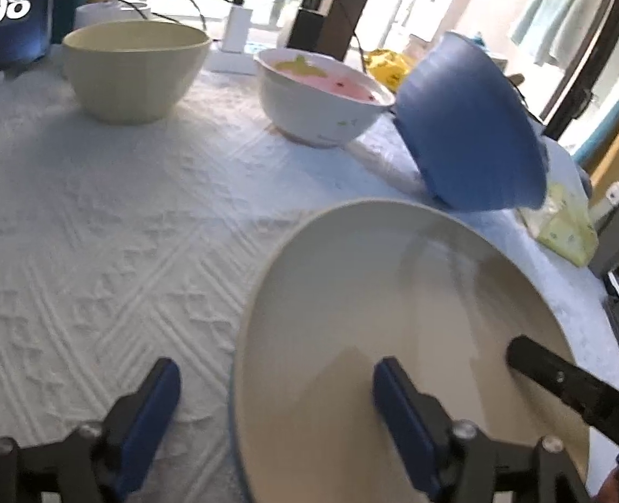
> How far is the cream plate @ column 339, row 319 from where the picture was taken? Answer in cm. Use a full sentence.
The cream plate @ column 339, row 319 is at a depth of 13.4 cm.
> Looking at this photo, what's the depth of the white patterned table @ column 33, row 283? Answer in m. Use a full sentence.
The white patterned table @ column 33, row 283 sits 0.110 m from the camera.
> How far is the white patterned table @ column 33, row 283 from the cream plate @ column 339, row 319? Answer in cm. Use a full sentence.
Measured in 3D, the distance from the white patterned table @ column 33, row 283 to the cream plate @ column 339, row 319 is 13.9 cm.
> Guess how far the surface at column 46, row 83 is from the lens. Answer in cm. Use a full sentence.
Along the camera's viewing axis, the surface at column 46, row 83 is 21.9 cm out.
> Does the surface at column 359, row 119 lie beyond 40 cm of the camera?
No
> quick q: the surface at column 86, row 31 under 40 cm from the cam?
Yes
